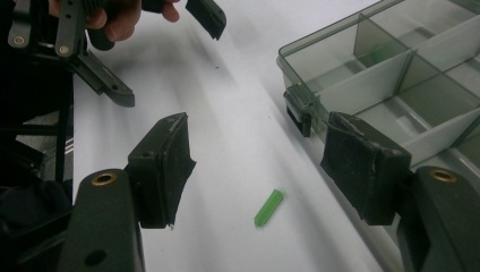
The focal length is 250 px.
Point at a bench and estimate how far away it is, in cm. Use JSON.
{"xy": [238, 113], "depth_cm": 20.3}
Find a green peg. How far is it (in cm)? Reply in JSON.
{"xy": [268, 207], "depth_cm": 15.2}
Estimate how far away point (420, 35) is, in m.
0.196
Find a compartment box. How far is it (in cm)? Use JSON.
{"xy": [384, 73], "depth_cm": 14.9}
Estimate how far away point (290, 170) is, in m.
0.165
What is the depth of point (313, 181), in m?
0.157
